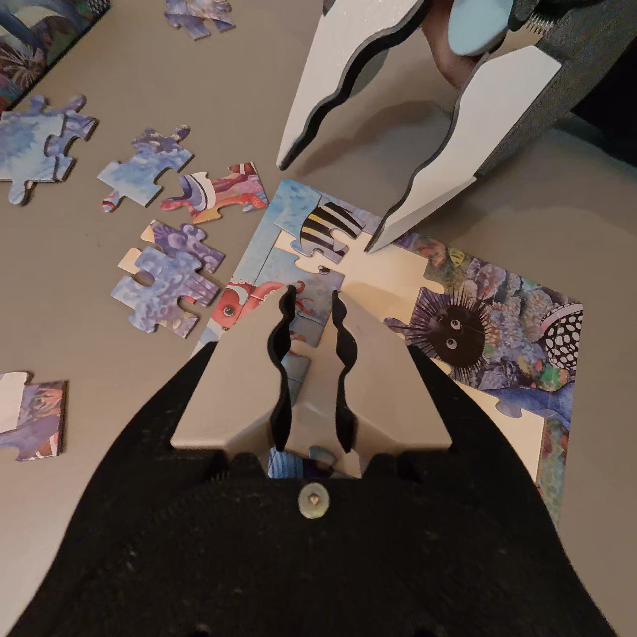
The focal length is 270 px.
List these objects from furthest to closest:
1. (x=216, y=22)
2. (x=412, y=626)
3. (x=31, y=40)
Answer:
(x=216, y=22), (x=31, y=40), (x=412, y=626)

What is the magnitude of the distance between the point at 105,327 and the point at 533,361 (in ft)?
0.811

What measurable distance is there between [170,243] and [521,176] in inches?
9.78

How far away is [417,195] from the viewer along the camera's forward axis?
132mm

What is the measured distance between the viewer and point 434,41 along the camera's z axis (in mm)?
135

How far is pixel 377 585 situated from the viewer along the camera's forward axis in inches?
1.60

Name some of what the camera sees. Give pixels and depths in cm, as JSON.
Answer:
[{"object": "puzzle tray", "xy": [386, 272], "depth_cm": 16.7}]

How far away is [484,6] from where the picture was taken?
107 mm

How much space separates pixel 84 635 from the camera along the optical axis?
0.036 m

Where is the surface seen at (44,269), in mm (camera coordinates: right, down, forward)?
(-147, -26, 144)

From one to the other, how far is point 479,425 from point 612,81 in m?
0.256

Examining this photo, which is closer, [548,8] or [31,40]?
[548,8]

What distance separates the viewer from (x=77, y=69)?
17.5cm

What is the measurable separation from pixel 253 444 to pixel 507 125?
0.491 feet

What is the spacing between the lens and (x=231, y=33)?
198mm

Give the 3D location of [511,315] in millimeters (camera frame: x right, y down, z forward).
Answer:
(123, -2, 171)

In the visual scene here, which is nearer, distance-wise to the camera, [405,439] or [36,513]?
[405,439]

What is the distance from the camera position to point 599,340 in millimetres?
174
